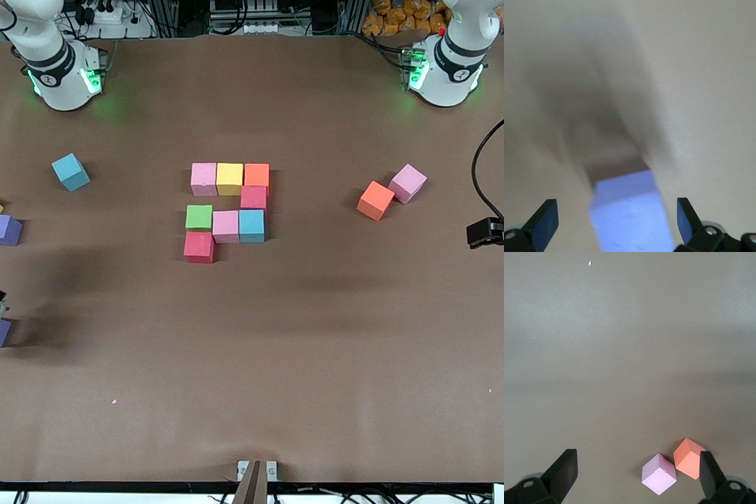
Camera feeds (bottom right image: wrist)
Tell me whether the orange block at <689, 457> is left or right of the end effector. right
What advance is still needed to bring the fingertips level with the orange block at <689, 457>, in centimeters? 32 centimeters
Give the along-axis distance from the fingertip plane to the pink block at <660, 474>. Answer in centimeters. 33 centimeters
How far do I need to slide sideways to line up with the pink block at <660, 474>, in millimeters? 30 millimeters to the right
